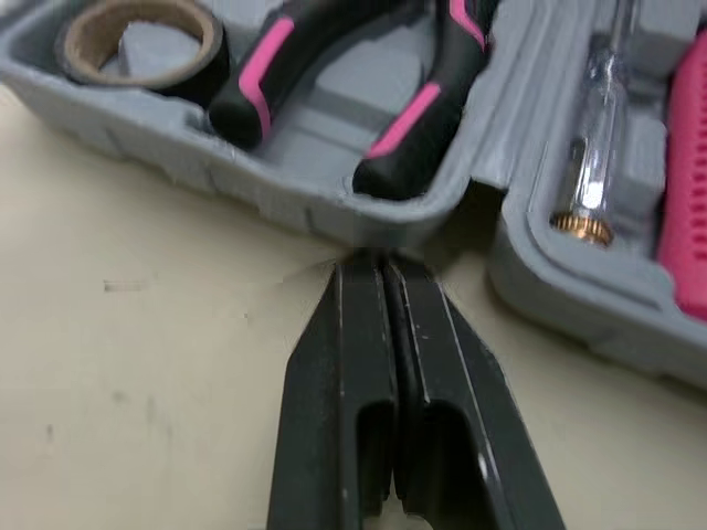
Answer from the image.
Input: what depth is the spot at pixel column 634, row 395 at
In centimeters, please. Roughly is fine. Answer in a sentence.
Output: In this image, the depth of the spot at pixel column 634, row 395 is roughly 9 cm.
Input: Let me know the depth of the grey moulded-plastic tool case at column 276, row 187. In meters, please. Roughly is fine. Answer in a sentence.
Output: Measured from the camera, the grey moulded-plastic tool case at column 276, row 187 is 0.09 m away.
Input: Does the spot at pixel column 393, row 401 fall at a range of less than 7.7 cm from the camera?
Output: yes
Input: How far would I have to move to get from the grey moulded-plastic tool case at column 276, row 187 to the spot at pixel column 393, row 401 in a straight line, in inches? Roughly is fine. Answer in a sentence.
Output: In the real scene, the grey moulded-plastic tool case at column 276, row 187 and the spot at pixel column 393, row 401 are separated by 2 in, point to point.
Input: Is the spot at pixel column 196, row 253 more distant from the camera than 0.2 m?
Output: no
